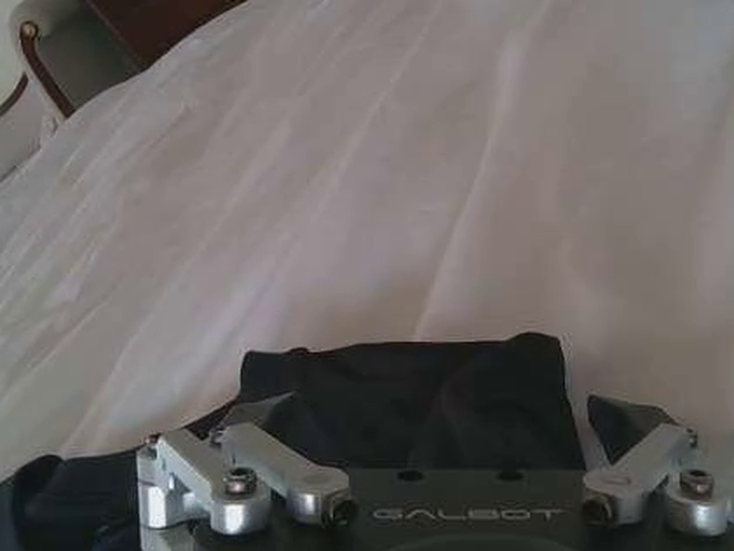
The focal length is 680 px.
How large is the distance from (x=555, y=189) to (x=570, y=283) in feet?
0.18

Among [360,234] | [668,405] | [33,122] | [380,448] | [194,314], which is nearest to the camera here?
[668,405]

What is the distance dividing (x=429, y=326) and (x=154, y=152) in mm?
549

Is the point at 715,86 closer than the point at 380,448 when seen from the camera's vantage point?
No

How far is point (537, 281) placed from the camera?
26.1 centimetres

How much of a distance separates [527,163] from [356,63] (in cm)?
29.0

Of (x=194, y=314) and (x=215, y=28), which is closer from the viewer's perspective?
(x=194, y=314)

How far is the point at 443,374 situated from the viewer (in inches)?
9.65

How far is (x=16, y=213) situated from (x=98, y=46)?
2.17 meters

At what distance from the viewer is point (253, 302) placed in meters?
0.37

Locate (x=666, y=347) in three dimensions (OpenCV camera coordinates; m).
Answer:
(0.094, 0.023, 0.208)

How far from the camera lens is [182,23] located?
8.974ft

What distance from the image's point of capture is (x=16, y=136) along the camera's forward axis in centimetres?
344.0

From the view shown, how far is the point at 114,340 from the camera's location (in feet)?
1.48

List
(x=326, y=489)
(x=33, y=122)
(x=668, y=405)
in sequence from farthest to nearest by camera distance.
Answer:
1. (x=33, y=122)
2. (x=668, y=405)
3. (x=326, y=489)

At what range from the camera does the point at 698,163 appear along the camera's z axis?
25.0 cm

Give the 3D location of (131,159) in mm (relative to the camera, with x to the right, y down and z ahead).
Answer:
(-266, -132, 788)

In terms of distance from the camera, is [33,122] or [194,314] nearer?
[194,314]

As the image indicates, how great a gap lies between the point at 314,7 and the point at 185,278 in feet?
1.56

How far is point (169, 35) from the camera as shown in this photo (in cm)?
276.7

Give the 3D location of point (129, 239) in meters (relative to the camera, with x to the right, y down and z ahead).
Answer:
(-0.197, -0.030, 0.583)

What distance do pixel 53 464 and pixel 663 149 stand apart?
333 millimetres

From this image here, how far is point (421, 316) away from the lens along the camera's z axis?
0.29 m
